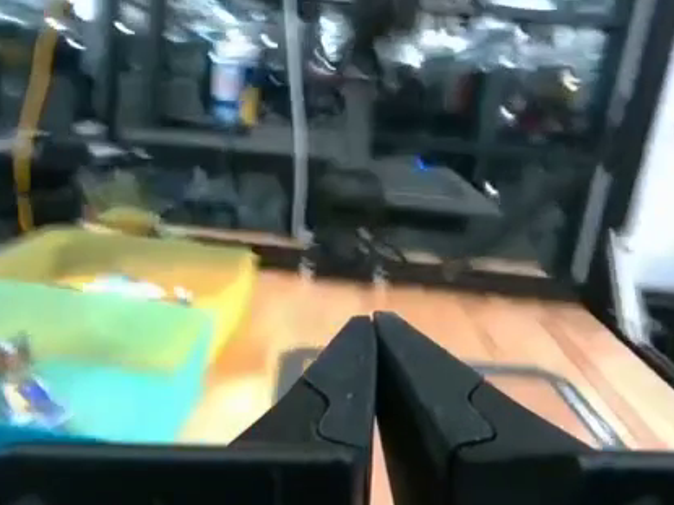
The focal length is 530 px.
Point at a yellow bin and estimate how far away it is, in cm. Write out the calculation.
Pixel: (60, 254)
Edges: (32, 233), (247, 310)
Span in the image = √((247 - 32)² + (310 - 233)²) = 228 px
Actual span ≈ 26.8 cm
Distance = focal length · actual span / span in the image = 530 · 26.8 / 228 = 62.3 cm
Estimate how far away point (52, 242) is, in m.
0.64
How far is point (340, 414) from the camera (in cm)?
6.3
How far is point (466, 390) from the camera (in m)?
0.07
